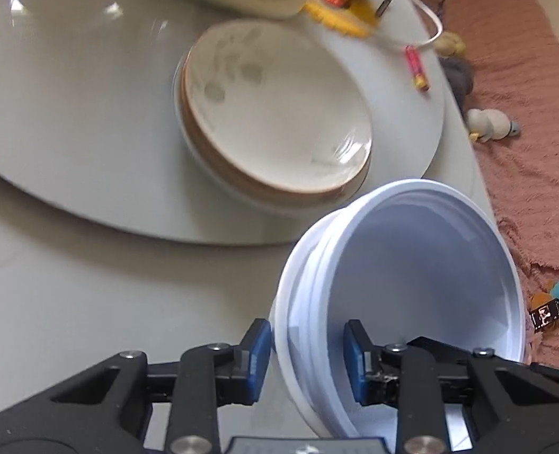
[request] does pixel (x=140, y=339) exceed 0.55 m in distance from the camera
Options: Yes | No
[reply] No
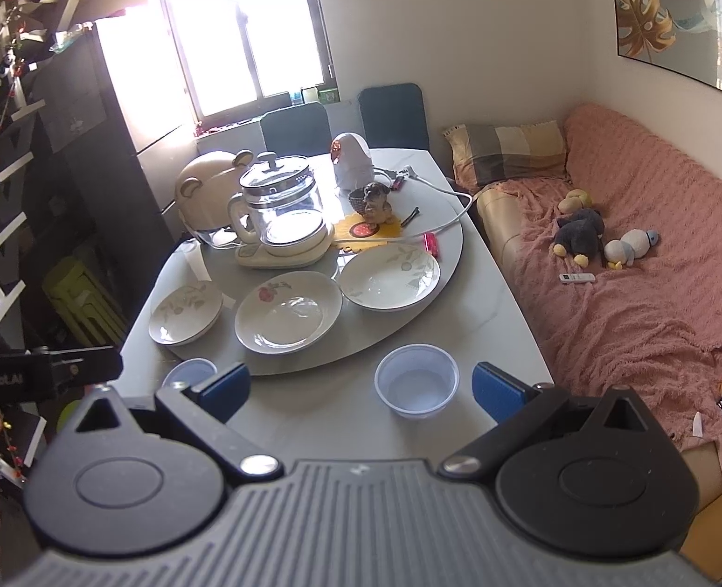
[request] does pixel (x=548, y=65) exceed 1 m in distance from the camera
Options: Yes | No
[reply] Yes
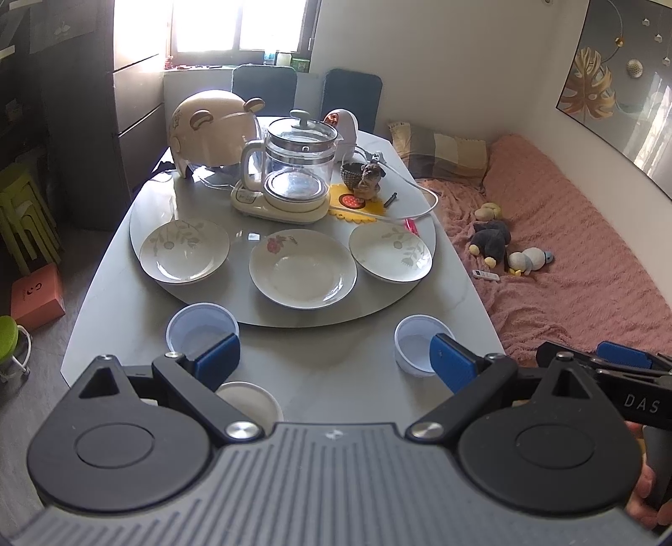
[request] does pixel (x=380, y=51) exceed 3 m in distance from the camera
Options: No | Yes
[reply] No
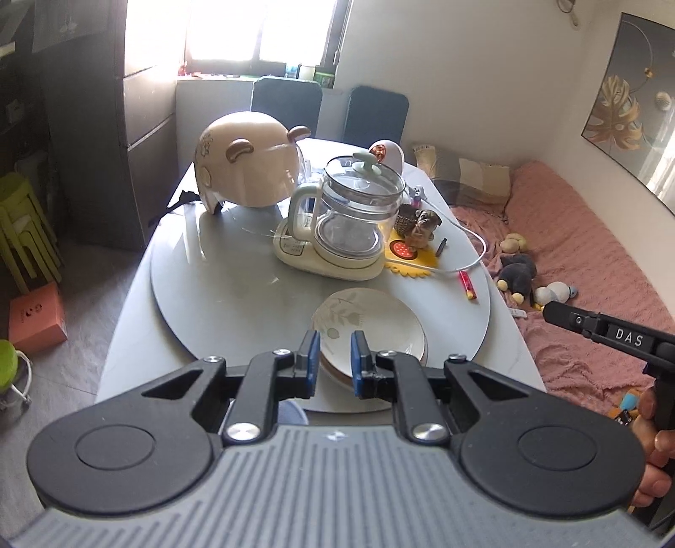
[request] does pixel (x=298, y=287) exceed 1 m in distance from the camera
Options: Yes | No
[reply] No
